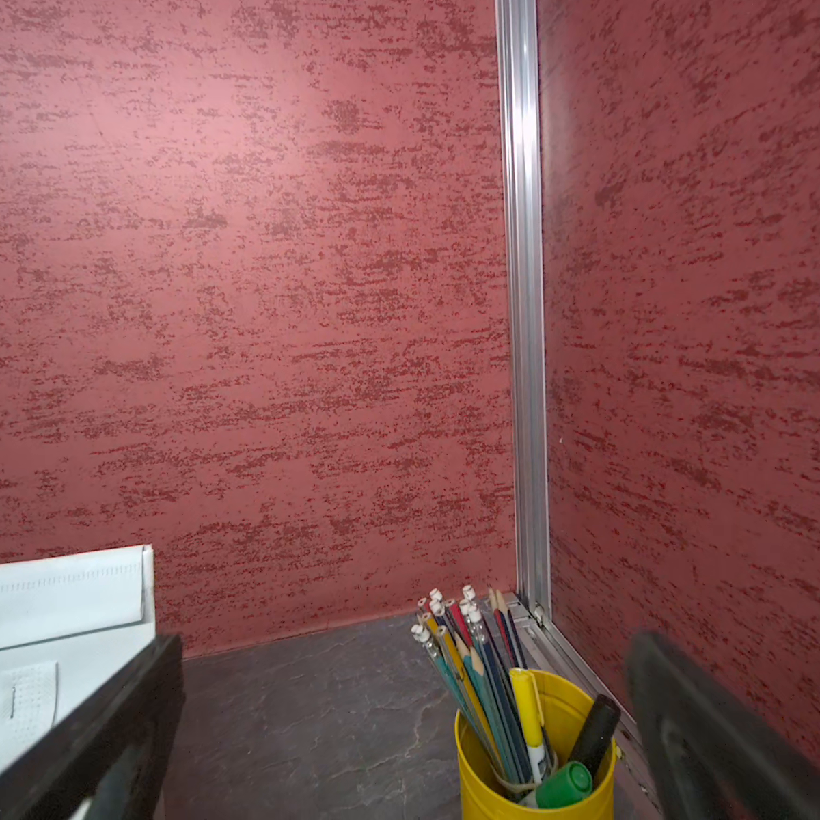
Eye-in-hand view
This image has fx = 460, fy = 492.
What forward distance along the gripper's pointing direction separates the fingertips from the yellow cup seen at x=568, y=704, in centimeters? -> 13.0
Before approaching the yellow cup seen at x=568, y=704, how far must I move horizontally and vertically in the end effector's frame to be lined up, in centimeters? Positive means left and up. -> (-11.2, -21.9)
